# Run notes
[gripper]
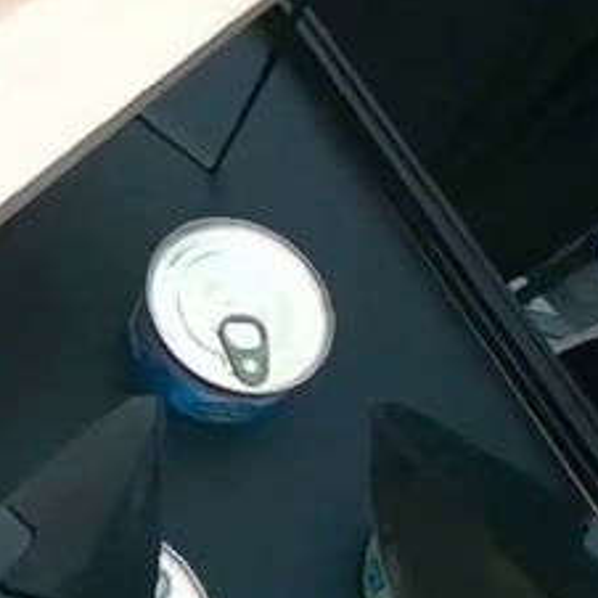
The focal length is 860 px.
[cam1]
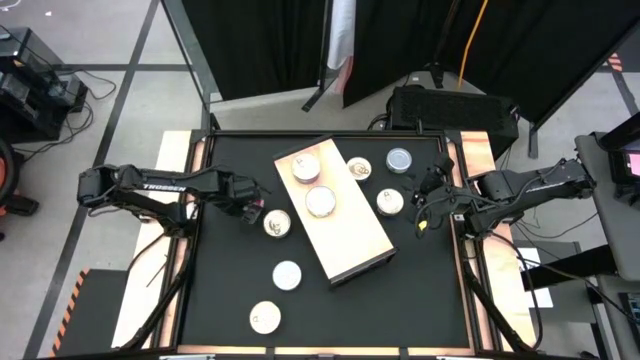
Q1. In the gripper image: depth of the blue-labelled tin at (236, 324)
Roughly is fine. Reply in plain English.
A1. 14 inches or so.

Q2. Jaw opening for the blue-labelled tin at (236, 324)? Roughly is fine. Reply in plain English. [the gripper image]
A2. The blue-labelled tin at (236, 324): about 3 inches.

